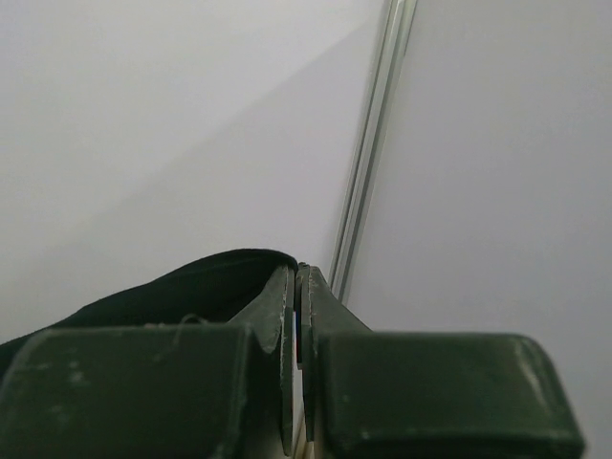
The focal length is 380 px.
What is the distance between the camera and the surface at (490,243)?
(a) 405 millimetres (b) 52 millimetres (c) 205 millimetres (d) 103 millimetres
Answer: a
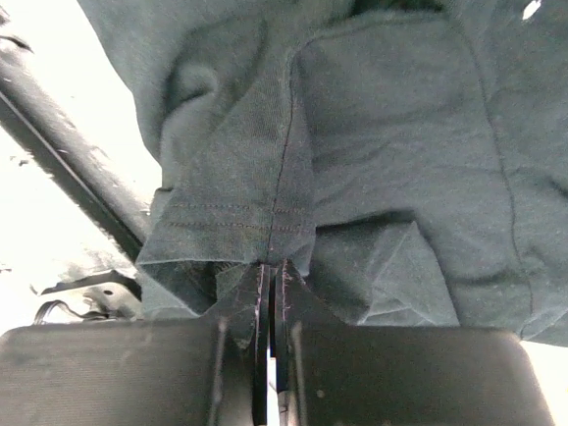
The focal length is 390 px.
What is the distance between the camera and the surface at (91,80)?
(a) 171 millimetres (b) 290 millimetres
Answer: a
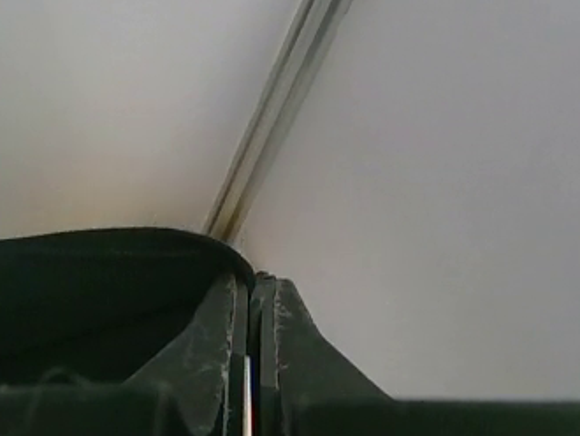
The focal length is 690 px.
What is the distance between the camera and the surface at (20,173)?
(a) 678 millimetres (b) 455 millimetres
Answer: a
